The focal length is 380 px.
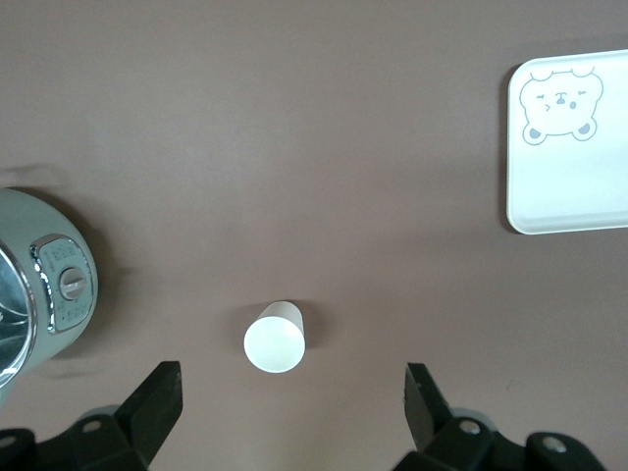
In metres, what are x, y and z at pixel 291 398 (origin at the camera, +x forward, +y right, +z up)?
(0.584, -0.039, -0.245)

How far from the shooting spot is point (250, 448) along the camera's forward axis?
605mm

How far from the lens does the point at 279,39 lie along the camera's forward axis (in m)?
0.481

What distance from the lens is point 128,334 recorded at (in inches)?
22.55

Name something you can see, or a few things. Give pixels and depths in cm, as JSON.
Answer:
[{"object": "cup", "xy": [274, 338], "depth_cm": 47.2}]

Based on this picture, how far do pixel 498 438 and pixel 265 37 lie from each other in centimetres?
50.3

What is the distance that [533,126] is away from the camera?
1.596 ft

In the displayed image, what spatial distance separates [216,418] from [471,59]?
0.632m

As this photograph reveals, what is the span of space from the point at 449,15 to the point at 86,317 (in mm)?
617

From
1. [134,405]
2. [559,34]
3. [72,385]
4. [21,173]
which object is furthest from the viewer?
[72,385]

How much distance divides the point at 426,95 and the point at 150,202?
39.9 centimetres

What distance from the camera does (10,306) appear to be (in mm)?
493

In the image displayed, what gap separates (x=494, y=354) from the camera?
1.826 feet

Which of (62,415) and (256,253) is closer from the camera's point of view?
(256,253)

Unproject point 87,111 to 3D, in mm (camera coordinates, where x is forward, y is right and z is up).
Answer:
(508, -309, 173)

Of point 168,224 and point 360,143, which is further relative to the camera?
point 168,224

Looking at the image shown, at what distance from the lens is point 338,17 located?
47.3 cm

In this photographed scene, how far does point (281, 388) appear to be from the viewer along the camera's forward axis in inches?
22.89
